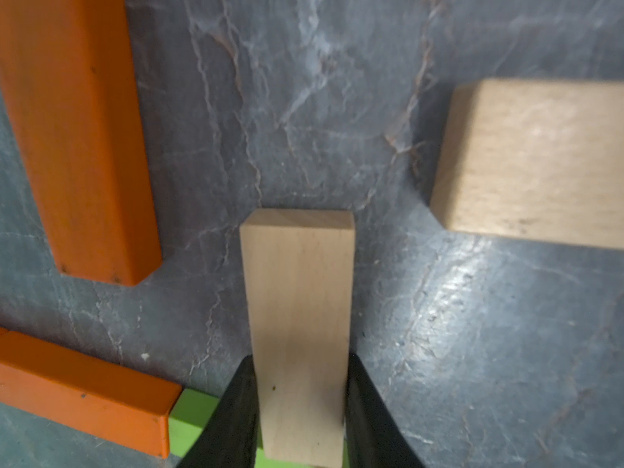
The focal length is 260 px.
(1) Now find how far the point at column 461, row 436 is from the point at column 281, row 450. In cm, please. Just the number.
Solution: 7.0
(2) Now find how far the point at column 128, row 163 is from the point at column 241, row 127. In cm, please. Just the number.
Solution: 3.4
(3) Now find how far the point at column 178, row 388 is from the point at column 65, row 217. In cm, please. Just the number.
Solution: 8.1
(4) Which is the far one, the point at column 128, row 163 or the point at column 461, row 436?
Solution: point at column 461, row 436
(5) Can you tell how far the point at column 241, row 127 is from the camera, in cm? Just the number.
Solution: 7.4
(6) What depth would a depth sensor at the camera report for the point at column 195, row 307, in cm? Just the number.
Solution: 10.0
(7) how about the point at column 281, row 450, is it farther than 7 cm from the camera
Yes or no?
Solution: yes
